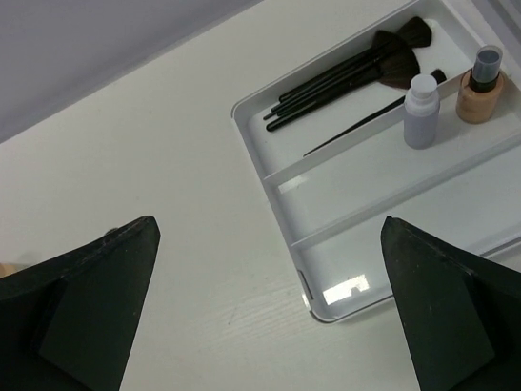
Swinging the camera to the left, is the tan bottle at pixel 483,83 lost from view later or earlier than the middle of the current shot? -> earlier
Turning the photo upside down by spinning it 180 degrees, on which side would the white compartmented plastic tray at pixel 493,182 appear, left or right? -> left
